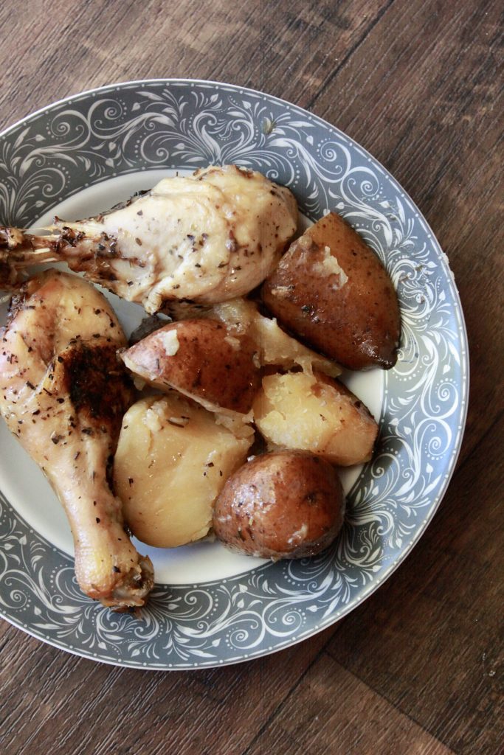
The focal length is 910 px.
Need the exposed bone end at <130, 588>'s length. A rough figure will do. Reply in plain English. My estimate is 25 mm.
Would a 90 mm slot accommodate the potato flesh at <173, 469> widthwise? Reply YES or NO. YES
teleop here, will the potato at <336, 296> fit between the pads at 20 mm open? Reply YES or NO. NO
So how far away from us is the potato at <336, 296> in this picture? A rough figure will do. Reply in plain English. Its depth is about 371 mm.
